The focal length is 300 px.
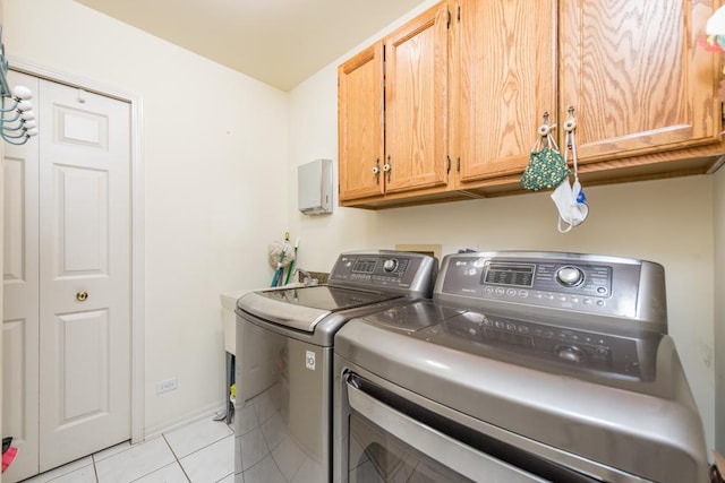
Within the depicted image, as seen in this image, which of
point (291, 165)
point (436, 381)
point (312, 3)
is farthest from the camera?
point (291, 165)

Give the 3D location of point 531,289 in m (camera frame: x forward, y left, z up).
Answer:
(0.94, -0.53, -0.15)

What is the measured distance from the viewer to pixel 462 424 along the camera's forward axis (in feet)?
1.89

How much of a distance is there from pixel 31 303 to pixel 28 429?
0.66 metres

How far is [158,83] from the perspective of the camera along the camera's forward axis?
201cm

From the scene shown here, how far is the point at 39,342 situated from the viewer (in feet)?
5.36

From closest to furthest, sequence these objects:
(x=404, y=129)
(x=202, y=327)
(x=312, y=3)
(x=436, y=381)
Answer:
(x=436, y=381)
(x=404, y=129)
(x=312, y=3)
(x=202, y=327)

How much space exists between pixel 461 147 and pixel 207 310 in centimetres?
202

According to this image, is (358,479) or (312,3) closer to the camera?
(358,479)

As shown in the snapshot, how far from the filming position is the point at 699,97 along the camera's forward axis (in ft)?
2.39

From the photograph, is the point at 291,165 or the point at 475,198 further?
the point at 291,165

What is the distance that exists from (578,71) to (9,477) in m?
3.07

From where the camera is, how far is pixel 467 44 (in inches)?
45.5

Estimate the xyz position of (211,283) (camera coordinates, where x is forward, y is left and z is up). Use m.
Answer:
(2.23, 1.12, -0.31)

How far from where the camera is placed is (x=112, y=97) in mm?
1849

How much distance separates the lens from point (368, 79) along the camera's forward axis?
1539mm

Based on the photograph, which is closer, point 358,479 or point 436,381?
point 436,381

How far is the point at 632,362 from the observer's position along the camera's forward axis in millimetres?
570

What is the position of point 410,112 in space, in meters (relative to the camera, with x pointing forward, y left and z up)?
(1.35, -0.21, 0.58)

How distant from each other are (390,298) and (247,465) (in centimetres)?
90

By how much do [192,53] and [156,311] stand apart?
5.95ft

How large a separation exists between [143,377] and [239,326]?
47.4 inches

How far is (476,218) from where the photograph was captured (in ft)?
4.88
